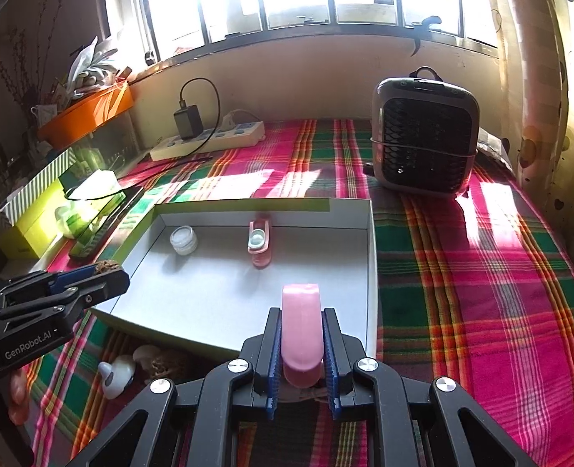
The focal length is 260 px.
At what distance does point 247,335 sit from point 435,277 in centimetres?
15.9

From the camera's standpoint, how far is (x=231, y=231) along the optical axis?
10.43 inches

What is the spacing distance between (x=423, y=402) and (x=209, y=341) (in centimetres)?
15.8

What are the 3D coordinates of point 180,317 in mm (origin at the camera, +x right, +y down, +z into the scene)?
(-91, 69, 194)

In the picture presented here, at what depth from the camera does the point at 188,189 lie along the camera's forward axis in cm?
36.0

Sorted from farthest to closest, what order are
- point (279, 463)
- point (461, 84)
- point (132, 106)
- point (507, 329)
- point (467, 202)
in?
point (132, 106) → point (461, 84) → point (467, 202) → point (507, 329) → point (279, 463)

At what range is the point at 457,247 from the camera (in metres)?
0.207

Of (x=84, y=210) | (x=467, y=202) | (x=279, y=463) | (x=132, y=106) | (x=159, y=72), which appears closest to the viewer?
(x=279, y=463)

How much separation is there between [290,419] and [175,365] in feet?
0.266

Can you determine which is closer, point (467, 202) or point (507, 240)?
point (507, 240)

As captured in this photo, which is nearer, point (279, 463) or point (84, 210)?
point (279, 463)

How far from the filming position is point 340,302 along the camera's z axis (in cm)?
18.4

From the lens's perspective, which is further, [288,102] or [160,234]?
[288,102]

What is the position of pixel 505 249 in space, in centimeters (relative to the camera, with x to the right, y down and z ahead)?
(22.3, 1.1, 19.2)

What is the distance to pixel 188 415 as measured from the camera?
2.39 inches

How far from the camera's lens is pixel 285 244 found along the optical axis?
0.238 metres

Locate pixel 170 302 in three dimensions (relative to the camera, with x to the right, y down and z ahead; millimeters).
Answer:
(-105, 60, 208)

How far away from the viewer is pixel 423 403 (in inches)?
2.25

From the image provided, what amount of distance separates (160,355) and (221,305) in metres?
0.069

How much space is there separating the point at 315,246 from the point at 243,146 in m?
0.297

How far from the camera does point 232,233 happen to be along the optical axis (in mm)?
261

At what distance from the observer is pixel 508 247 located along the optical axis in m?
0.194

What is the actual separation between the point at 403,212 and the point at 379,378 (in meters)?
0.220
